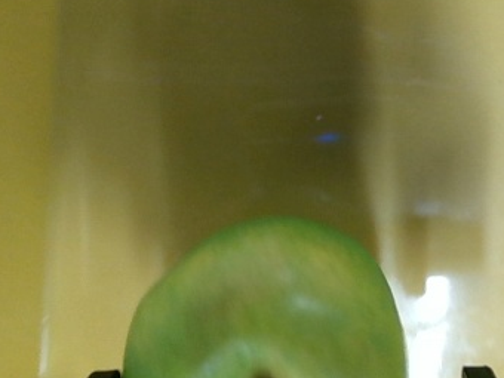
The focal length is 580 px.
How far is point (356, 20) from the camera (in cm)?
19.2
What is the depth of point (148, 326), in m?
0.137
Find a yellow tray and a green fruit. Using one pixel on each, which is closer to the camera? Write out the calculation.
Yellow tray: at (486, 42), depth ≈ 19.2 cm
Green fruit: at (266, 359), depth ≈ 13.0 cm
Compare the depths: 13.0 < 19.2
Closer to the camera: green fruit
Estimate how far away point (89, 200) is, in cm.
19.7
